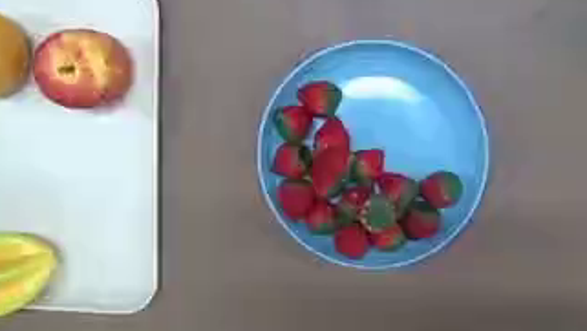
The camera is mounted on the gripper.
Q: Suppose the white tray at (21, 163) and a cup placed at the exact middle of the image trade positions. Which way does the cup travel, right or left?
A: left
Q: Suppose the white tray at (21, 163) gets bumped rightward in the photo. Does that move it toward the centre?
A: yes
